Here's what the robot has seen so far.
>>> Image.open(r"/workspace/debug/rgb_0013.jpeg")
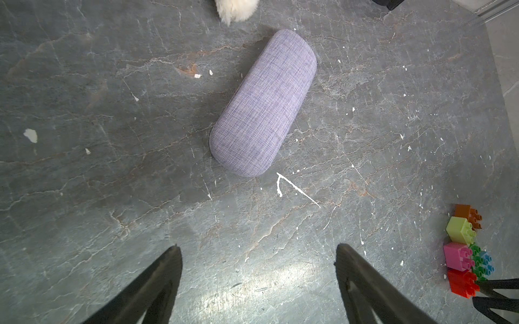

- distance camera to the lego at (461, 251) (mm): 288
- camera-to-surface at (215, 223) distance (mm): 169
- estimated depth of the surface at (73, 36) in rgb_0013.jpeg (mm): 146
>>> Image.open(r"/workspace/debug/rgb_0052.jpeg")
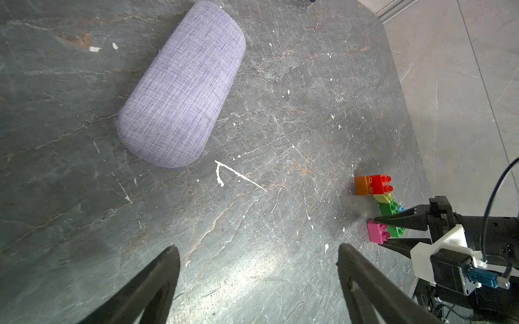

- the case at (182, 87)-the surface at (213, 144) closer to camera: case at (182, 87)
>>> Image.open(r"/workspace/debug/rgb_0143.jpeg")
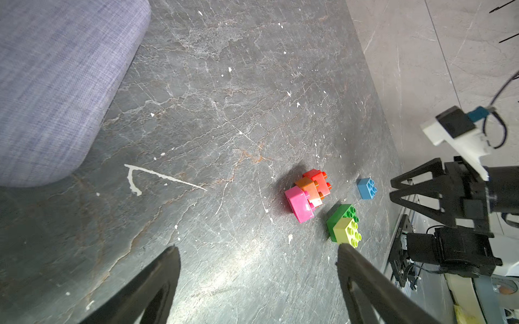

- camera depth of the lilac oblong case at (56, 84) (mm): 98
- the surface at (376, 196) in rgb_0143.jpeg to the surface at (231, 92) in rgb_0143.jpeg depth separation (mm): 217
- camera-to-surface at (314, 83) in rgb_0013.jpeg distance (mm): 239
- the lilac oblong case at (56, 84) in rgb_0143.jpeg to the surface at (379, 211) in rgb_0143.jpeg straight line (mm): 547
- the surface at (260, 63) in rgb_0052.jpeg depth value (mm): 245
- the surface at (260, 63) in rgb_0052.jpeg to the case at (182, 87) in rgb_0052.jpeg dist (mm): 141
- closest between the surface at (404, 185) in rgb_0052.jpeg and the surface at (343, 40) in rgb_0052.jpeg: surface at (343, 40) in rgb_0052.jpeg
